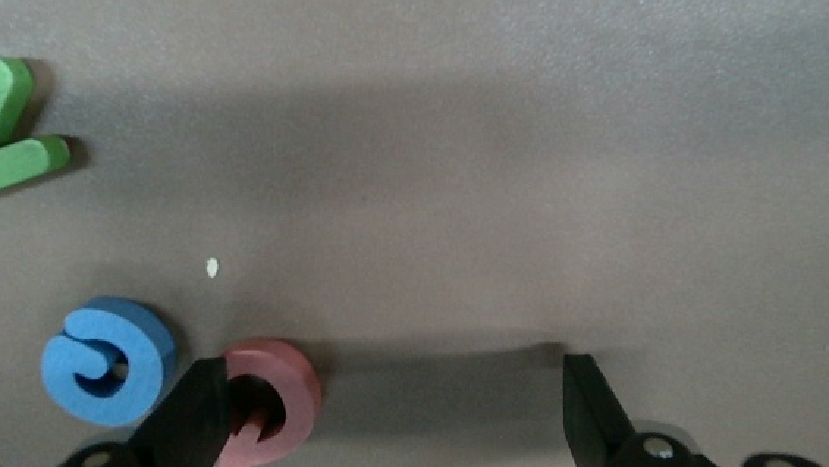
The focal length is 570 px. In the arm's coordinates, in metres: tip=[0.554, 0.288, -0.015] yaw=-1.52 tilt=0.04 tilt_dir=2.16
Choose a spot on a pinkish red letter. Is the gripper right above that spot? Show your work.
Pinkish red letter: at (272, 400)
Spot straight below the gripper: (396, 366)
Gap right in the image ~ -0.032 m
Gap up in the image ~ -0.002 m
Image right, in the arm's axes = (cos(yaw), sin(yaw)) = (cos(-1.52), sin(-1.52)) = (0.051, -0.999)
Image up, in the arm's axes = (-sin(yaw), cos(yaw)) = (0.999, 0.051)
Move = gap right * image right + gap up * image up = -0.032 * (0.051, -0.999) + (-0.002) * (0.999, 0.051) = (-0.004, 0.032) m
Target = tip + move = (0.554, 0.288) + (-0.004, 0.032) = (0.550, 0.320) m
Length of the move = sqrt((-0.004)**2 + 0.032**2) = 0.032 m
Lined up (within 0.02 m)? 0.032 >= 0.02, so no
